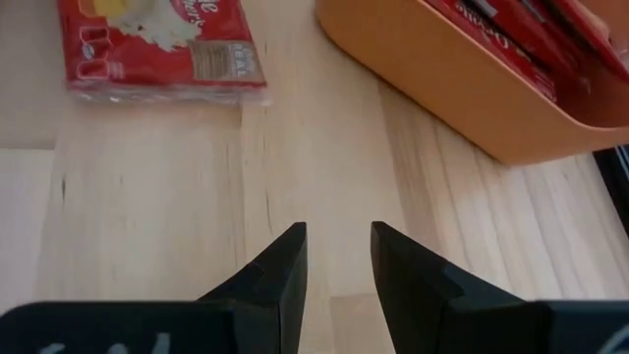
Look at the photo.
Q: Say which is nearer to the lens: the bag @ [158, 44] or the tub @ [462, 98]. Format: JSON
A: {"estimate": "bag"}
